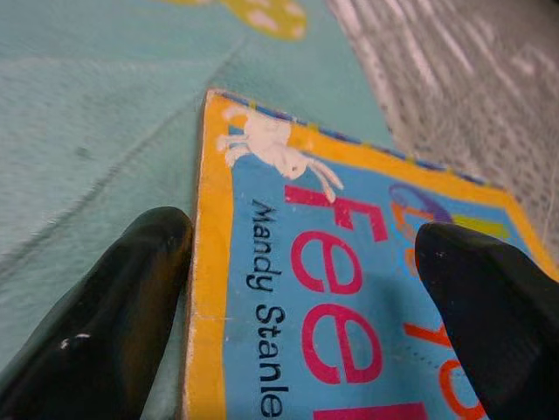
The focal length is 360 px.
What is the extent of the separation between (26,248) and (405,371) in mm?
102

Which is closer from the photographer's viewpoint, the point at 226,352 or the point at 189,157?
the point at 226,352

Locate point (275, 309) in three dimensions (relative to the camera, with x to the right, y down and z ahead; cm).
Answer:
(-0.2, 2.6, 9.3)

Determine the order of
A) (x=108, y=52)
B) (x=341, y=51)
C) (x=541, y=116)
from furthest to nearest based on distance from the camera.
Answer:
(x=541, y=116) > (x=341, y=51) > (x=108, y=52)

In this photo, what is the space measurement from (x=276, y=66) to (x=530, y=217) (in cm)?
16.9

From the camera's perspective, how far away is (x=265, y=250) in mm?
101

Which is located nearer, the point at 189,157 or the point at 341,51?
the point at 189,157

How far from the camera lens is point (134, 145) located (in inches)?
4.32

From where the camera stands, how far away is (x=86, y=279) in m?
0.066

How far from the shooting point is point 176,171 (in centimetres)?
11.1

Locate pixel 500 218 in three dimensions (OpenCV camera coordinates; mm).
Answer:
(106, 4, 173)

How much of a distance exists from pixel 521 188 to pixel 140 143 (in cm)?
22.8

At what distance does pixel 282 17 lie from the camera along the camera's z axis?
21.2 cm

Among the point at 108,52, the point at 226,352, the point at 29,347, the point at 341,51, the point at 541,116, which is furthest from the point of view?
the point at 541,116

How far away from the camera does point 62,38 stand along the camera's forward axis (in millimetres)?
124

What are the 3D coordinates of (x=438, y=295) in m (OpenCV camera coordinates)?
(0.041, 0.023, 0.093)

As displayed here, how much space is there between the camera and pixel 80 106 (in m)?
0.109

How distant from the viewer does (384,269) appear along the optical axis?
118 mm

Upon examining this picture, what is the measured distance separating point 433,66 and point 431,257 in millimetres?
241

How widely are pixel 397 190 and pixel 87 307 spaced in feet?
0.396

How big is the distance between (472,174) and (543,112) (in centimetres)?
20.9

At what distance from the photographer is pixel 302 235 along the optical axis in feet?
0.362

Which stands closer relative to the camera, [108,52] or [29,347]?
[29,347]
